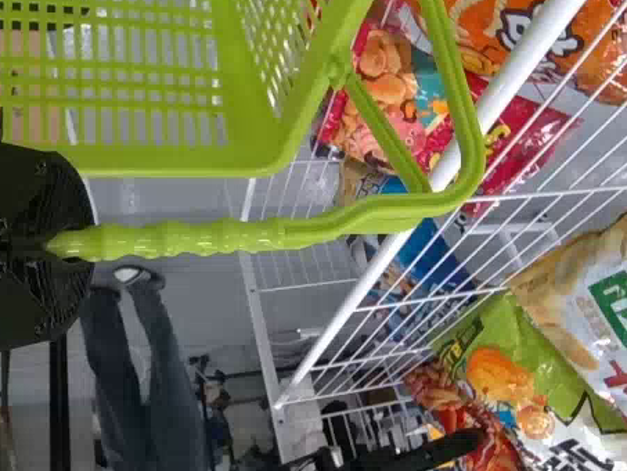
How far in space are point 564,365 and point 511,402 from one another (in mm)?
66

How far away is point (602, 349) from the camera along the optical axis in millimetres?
408

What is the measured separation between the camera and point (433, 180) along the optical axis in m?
0.300

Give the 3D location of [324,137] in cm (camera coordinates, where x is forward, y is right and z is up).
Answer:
(67.6, 1.3, 12.0)

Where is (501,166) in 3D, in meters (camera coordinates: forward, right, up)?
(0.584, 0.196, 0.072)

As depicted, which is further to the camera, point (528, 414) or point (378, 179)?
point (378, 179)

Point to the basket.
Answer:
[166,157]

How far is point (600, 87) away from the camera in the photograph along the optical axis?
1.398 feet

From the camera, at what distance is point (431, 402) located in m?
0.685

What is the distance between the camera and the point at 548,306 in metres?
0.440

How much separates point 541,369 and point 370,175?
294mm

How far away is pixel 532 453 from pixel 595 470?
5.8 cm

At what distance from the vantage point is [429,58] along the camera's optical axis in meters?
0.567

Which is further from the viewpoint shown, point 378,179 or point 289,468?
point 378,179

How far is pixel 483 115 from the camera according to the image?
25.7 centimetres

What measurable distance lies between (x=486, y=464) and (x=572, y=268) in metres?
0.316

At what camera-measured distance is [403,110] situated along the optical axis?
585 mm
